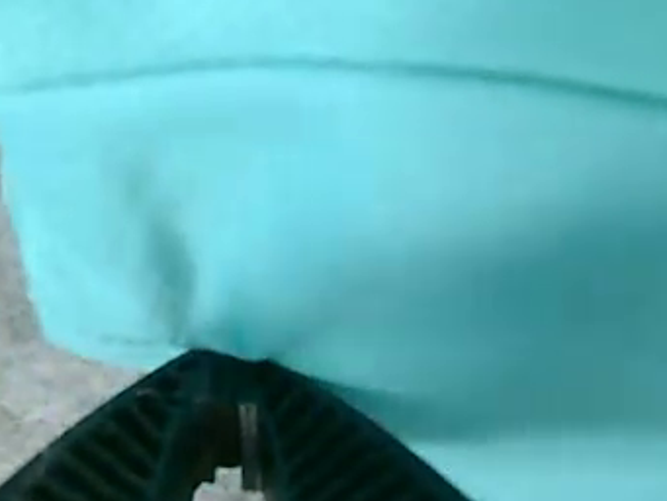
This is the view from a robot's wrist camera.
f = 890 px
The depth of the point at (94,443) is 0.104 meters.
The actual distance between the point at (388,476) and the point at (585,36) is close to 0.052 meters.
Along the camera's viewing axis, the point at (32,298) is 0.121 meters out.
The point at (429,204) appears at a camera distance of 0.099 meters.
